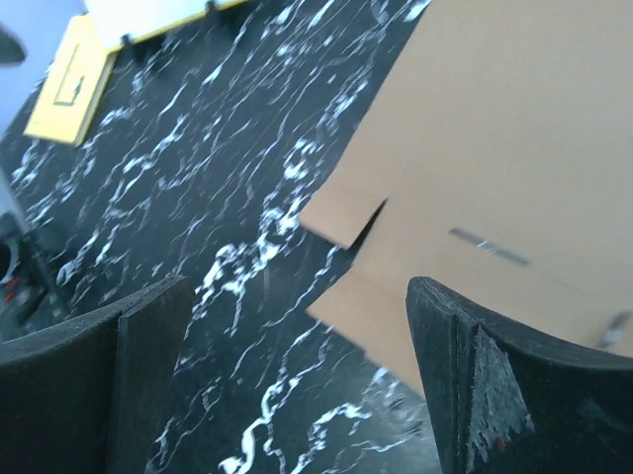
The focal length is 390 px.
Query: Point 144,98 is how far from point 410,73 in mm? Return JSON.
Result: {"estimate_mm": 369}
Query: Give me the depth of point 500,123. Measure in mm. Return JSON.
Result: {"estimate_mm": 308}
Query: Which is closest to the camera between point 410,73 and point 144,98? Return JSON.
Result: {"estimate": "point 410,73"}
Query: How far away does point 595,66 sit from the point where this was shot in mm? Return JSON.
Result: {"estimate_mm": 287}
Query: How much more remote from the camera is point 228,20 than point 405,221 in mm? Return JSON.
Result: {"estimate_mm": 164}
Query: distance camera point 176,157
Measure in mm. Return JSON.
Result: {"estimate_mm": 472}
Query: Measure how far point 595,66 and point 405,221 are from each other. Measure in mm. Return JSON.
Result: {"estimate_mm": 181}
